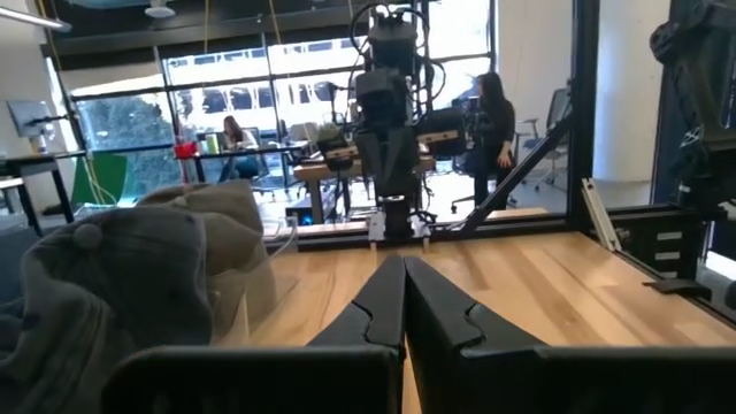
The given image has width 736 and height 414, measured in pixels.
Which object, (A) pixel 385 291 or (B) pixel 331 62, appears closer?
(A) pixel 385 291

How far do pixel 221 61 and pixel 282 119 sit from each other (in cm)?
100.6

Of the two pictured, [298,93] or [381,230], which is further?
[298,93]

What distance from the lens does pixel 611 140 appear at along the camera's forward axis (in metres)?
3.837

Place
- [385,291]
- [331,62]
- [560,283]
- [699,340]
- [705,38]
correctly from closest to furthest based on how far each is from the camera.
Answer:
1. [385,291]
2. [699,340]
3. [560,283]
4. [705,38]
5. [331,62]

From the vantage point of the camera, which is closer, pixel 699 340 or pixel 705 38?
pixel 699 340

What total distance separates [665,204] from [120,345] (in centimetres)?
97.9

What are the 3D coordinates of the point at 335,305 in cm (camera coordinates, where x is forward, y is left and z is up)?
(56.4, 5.4, -14.3)

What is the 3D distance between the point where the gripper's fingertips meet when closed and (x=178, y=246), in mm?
238

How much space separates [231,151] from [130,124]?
4.441 ft

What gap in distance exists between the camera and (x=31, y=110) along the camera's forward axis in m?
4.147

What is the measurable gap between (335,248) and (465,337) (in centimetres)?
74.5

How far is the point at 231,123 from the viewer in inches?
183.92

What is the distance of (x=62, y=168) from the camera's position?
4.146m

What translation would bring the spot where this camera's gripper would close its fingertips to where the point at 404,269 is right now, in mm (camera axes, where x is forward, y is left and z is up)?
(-17, 2, 4)

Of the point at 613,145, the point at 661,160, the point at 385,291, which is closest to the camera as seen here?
the point at 385,291

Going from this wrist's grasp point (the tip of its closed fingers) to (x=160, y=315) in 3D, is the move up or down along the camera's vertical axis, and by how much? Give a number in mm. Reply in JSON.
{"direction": "down", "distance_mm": 60}

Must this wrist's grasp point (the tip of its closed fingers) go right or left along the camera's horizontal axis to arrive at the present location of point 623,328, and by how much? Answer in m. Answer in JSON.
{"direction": "right", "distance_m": 0.292}

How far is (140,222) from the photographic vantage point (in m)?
0.274

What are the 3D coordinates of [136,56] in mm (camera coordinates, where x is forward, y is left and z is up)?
(4560, 2900, 1901)

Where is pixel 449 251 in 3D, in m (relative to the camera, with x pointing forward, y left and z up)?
(0.723, -0.152, -0.079)

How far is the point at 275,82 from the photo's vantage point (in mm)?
4562

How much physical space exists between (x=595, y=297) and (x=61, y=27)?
5920 mm

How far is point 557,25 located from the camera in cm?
407.9

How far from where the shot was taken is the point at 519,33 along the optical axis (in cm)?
415.1

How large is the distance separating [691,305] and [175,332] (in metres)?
0.591

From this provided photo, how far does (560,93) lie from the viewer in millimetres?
4151
